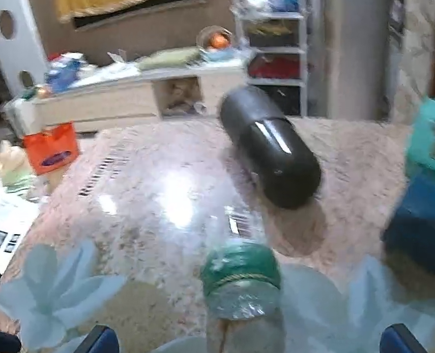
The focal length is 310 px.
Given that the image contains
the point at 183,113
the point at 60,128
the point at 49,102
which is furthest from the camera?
the point at 49,102

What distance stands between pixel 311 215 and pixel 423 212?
129mm

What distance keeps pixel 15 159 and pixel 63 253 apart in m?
0.89

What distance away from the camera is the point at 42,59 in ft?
8.06

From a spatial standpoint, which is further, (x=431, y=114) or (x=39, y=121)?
(x=39, y=121)

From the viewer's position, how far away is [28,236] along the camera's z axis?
0.40m

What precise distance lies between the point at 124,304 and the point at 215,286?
0.12 meters

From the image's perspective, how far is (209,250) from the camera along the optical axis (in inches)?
9.73

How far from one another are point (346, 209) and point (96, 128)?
2.29m

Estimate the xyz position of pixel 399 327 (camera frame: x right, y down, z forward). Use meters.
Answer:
(0.064, 0.051, 0.086)

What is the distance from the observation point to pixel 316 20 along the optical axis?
1.40 meters

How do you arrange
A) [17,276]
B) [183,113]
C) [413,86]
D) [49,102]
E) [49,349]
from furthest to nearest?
1. [49,102]
2. [183,113]
3. [413,86]
4. [17,276]
5. [49,349]

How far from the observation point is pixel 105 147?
536 millimetres

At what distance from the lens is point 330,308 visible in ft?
0.80

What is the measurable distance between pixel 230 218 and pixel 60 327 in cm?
21.7

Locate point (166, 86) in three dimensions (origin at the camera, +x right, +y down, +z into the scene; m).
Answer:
(-0.349, -0.615, 2.050)

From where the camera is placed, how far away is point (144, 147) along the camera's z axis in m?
0.50

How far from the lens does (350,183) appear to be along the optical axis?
0.36 metres

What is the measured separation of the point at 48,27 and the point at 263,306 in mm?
2869

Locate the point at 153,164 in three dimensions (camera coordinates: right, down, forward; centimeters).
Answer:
(-9.6, -2.0, 46.2)

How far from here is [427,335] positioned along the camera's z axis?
0.20m

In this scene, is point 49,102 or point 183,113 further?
point 49,102

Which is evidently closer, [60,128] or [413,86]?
[60,128]
